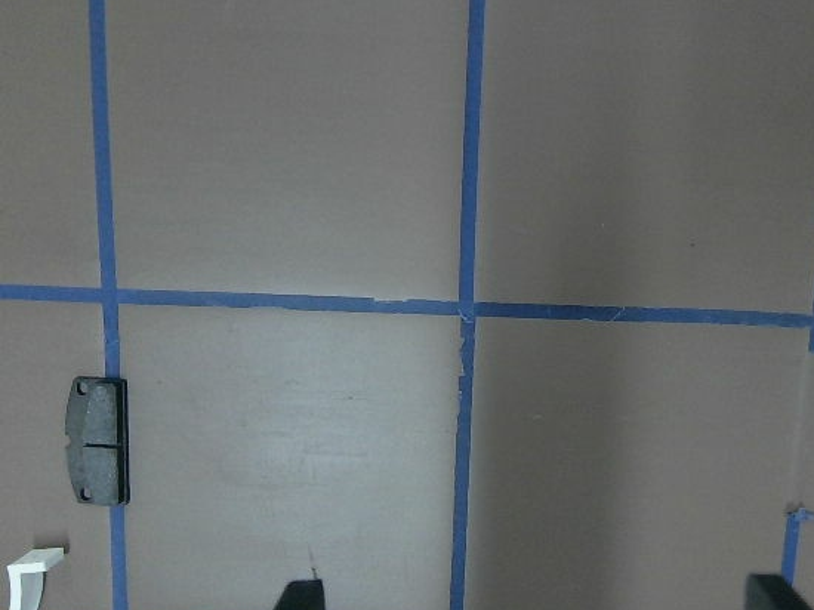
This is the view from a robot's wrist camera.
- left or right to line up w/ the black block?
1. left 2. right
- 1
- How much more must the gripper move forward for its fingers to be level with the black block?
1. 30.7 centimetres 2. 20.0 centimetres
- 1
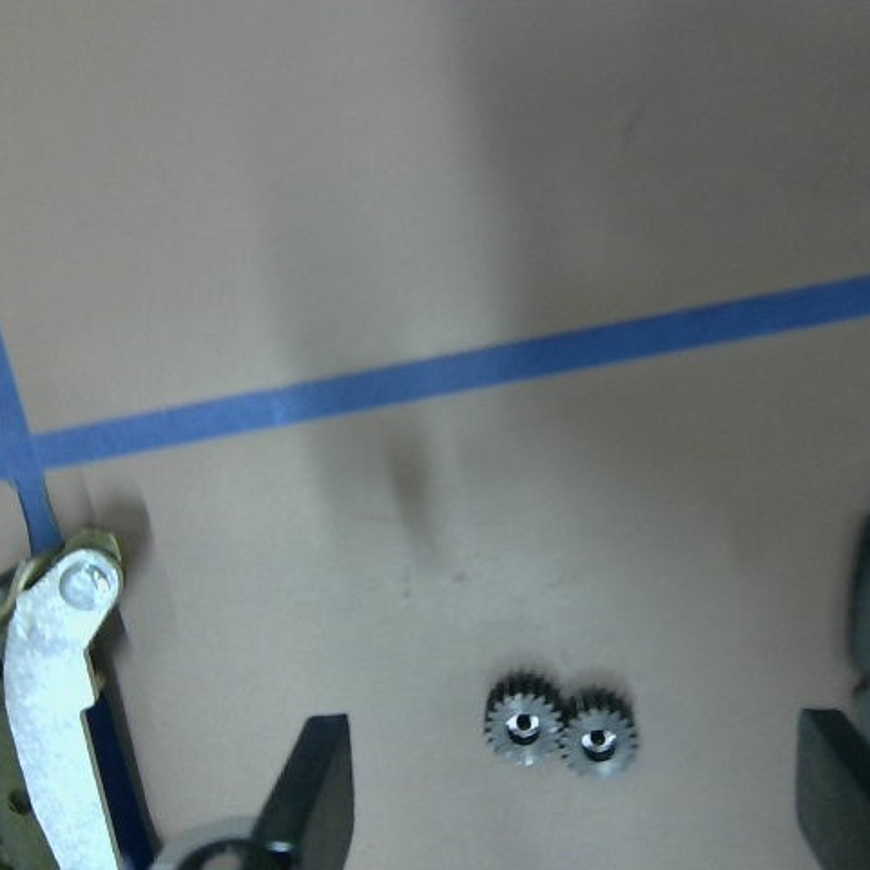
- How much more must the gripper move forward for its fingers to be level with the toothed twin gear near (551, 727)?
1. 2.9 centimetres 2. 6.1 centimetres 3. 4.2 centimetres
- 2
